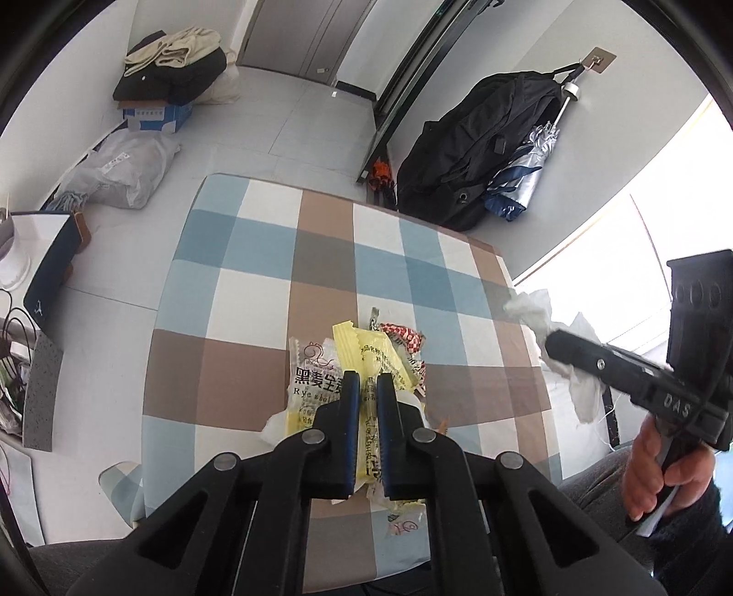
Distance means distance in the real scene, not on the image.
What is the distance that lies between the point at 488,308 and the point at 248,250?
0.29 meters

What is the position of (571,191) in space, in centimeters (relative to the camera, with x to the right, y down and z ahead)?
(36.1, -21.2, 36.3)

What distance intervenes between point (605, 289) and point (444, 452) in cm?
53.4

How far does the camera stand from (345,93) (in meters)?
1.77

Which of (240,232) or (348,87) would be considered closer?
(240,232)

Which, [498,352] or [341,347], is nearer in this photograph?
[341,347]

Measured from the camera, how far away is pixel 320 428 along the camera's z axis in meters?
0.09

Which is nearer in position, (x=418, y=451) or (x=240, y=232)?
(x=418, y=451)

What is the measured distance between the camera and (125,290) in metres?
0.52

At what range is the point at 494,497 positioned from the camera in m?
0.06

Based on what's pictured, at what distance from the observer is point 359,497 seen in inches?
7.05

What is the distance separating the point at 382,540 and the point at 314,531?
55 millimetres

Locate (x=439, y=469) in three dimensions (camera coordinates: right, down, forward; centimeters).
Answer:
(1.9, 4.1, 6.4)

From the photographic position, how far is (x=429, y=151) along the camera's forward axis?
0.51 m

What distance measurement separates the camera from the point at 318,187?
1003 mm

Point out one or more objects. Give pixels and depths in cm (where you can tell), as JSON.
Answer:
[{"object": "blue box", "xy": [156, 118]}, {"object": "black backpack", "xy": [476, 151], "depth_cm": 43.9}, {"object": "clear rye-bread wrapper", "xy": [311, 380]}, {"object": "folded umbrella", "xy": [522, 183], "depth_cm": 41.6}, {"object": "yellow printed wrapper", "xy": [366, 352], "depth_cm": 13.7}, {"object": "plastic bag", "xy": [119, 170]}]

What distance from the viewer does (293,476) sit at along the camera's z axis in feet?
0.21

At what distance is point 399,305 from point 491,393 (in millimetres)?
144
